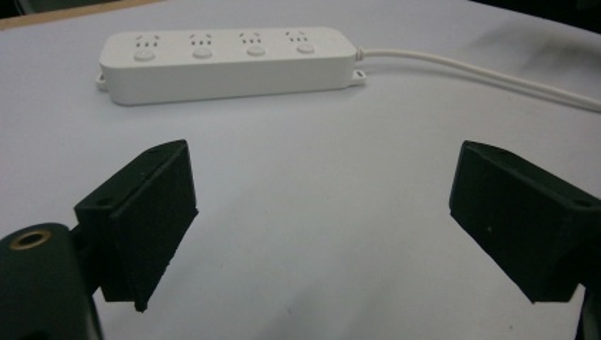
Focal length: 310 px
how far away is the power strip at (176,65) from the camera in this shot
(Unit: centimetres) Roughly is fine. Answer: 23 centimetres.
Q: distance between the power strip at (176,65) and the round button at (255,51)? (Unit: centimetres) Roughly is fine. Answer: 6 centimetres.
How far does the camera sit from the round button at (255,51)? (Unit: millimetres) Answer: 247 millimetres.
